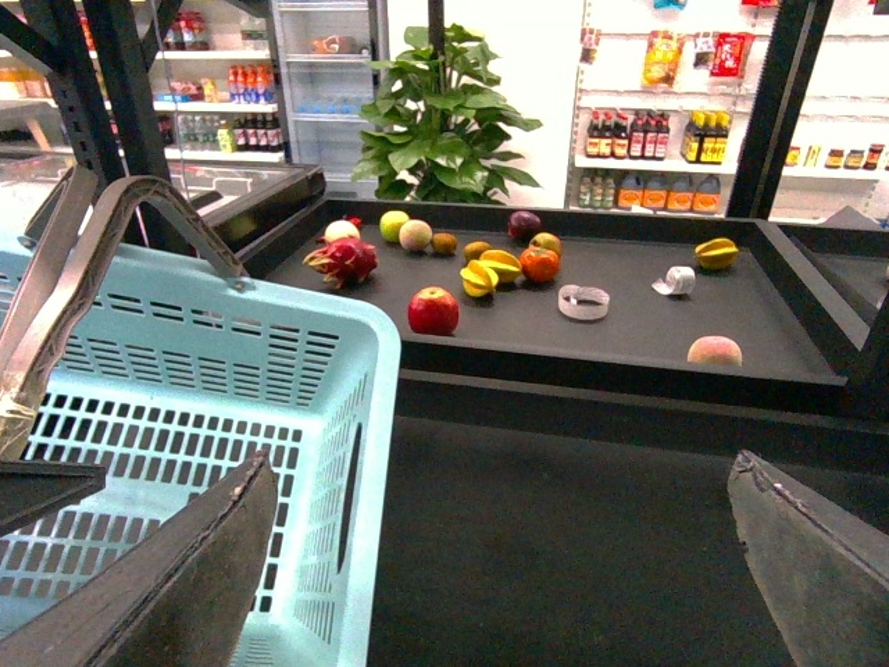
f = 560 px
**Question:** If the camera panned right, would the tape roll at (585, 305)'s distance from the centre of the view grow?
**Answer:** no

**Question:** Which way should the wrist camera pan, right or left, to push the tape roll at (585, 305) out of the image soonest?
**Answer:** left

